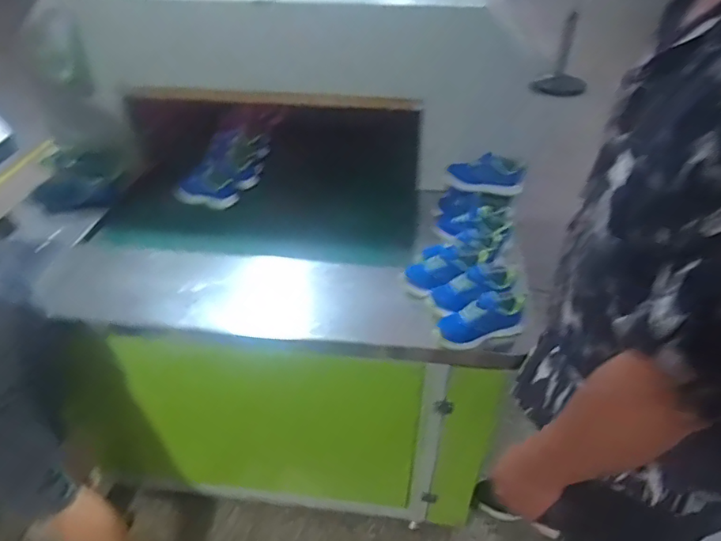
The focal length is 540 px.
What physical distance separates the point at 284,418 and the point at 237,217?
54.2cm

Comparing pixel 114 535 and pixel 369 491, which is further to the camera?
pixel 369 491

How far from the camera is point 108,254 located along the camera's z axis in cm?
125.6

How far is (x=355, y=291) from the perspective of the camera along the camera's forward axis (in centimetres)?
111.1

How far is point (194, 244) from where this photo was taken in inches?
55.11

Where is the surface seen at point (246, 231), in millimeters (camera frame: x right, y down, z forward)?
(-314, -108, 1486)

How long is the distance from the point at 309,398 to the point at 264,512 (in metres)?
0.48

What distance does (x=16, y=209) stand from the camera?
134.8 centimetres

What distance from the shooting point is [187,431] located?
4.187 ft

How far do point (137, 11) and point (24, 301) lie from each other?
80.9cm

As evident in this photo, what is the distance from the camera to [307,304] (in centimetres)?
108.7

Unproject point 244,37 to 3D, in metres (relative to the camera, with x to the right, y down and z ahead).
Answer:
(-0.283, -0.569, 1.321)

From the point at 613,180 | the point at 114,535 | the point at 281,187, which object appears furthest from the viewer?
the point at 281,187

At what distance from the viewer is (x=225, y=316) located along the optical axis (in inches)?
42.85

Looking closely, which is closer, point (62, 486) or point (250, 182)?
point (62, 486)

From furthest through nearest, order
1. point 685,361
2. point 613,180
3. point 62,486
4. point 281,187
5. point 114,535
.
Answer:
1. point 281,187
2. point 114,535
3. point 62,486
4. point 613,180
5. point 685,361

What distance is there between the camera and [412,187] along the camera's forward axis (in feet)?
4.62

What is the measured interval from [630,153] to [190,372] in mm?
1005

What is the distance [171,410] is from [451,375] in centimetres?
64.7

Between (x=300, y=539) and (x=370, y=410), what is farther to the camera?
(x=300, y=539)

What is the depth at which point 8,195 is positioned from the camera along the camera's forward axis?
1.34 metres

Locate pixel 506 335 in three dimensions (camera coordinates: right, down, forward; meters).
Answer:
(0.268, 0.120, 0.992)

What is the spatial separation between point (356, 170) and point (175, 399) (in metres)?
0.73
